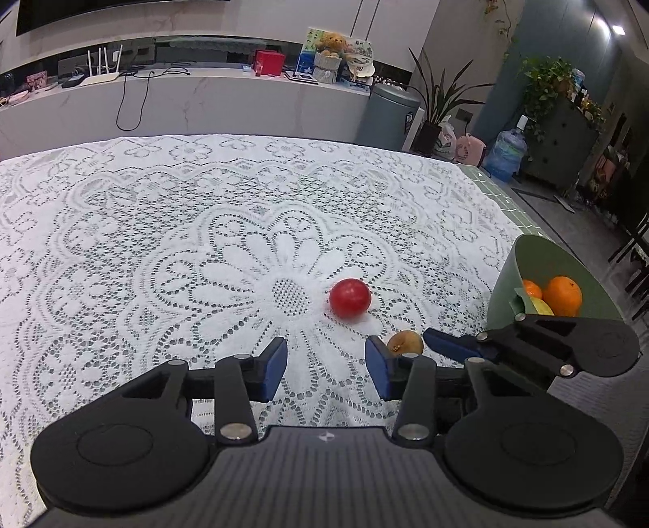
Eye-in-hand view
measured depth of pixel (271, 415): 16.6 cm.
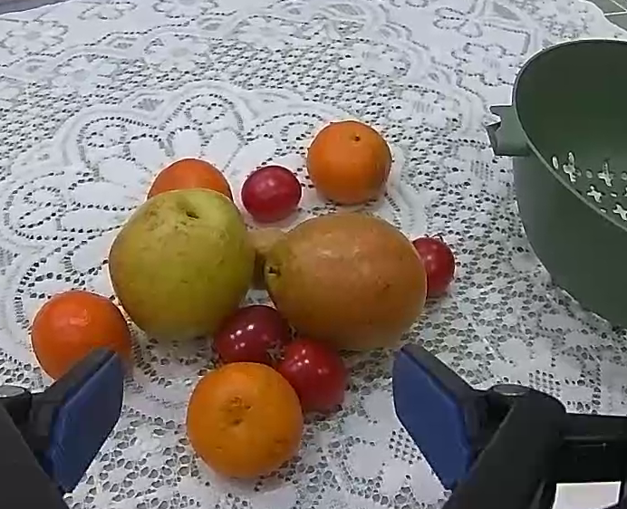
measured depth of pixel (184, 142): 42.2 cm.
